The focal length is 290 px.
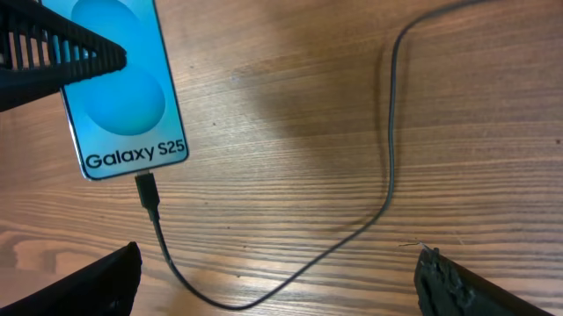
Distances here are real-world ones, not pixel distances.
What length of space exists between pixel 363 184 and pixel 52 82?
0.860 feet

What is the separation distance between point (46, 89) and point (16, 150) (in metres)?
0.498

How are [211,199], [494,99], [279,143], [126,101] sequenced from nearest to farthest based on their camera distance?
[126,101] < [494,99] < [279,143] < [211,199]

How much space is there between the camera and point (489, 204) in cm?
25.0

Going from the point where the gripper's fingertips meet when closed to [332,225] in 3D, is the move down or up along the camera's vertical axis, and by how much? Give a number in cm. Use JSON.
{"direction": "down", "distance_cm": 3.8}

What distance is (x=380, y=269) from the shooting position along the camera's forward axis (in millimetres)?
289

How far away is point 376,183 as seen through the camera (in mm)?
286

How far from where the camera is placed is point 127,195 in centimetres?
42.0

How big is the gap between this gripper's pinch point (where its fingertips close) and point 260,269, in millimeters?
267

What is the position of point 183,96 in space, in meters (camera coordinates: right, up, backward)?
(-0.124, 0.079, -0.372)

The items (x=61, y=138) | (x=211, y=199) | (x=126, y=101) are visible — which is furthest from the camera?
(x=61, y=138)

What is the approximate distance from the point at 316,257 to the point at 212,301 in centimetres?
16.1

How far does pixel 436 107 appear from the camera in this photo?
26.2cm

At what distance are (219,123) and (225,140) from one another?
0.077 ft

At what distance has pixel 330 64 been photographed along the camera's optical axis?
29.7cm

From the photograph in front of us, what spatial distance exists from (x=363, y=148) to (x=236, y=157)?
14.9 cm

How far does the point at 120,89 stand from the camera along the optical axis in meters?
0.187

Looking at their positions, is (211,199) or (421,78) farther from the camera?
(211,199)

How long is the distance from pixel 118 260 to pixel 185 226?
316 millimetres

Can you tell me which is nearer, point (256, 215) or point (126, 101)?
point (126, 101)

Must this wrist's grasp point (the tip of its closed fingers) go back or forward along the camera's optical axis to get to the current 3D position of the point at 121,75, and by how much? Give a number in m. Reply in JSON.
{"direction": "forward", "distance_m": 0.092}

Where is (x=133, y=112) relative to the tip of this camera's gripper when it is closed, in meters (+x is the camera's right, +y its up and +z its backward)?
(-0.097, 0.065, -0.095)

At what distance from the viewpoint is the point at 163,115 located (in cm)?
19.8

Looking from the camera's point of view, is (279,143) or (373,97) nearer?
(373,97)

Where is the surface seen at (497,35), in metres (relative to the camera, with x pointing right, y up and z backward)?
(0.187, 0.105, -0.242)

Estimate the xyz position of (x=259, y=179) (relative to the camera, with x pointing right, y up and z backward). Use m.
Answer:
(-0.022, -0.026, -0.335)

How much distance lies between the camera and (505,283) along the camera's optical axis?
0.249 meters
